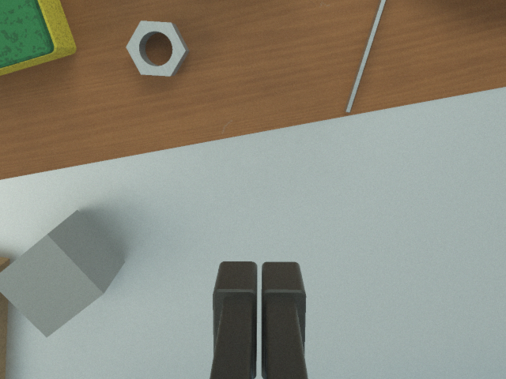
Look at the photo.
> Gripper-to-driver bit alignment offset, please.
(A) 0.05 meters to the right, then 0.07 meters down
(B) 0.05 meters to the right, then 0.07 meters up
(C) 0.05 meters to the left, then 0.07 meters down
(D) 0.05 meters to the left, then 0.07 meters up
B
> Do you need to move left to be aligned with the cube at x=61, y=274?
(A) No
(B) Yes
B
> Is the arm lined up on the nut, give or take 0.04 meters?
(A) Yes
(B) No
B
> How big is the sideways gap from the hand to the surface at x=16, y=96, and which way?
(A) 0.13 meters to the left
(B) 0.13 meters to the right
A
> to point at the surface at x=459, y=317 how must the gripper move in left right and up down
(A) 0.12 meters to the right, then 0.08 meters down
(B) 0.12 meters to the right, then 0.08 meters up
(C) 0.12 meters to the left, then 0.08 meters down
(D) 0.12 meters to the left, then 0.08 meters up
A
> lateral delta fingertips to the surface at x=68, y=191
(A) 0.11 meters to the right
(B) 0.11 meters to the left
B
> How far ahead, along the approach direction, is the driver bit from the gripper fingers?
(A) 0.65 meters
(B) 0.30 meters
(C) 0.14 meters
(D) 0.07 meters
C
